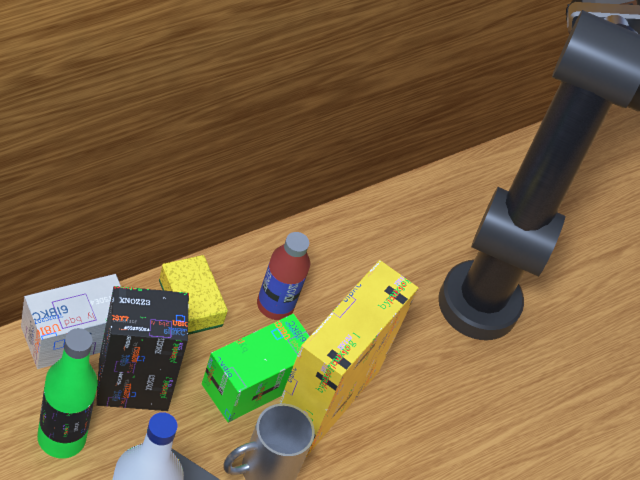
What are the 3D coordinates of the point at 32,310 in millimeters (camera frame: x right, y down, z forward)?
(-354, 87, 1988)

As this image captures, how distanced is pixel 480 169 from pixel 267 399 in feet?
1.746

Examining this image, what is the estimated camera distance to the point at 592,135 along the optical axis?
77.02 inches

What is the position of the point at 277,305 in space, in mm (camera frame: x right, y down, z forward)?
(-56, 86, 2116)

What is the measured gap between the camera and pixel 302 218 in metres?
2.250

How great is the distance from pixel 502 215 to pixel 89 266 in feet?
3.171

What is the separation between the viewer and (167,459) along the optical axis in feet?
5.650

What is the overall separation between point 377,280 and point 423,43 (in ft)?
3.013

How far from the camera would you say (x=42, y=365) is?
2024 millimetres

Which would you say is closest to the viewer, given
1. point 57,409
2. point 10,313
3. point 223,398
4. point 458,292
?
point 57,409

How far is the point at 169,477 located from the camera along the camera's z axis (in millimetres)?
1741

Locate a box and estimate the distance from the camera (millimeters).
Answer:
[142, 348], 1905 millimeters

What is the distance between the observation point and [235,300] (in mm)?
2149

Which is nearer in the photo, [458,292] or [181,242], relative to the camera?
[458,292]

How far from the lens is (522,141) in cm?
241.9

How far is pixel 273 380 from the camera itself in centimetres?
201.7

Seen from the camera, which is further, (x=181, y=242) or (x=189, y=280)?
(x=181, y=242)

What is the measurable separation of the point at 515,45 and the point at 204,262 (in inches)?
42.14
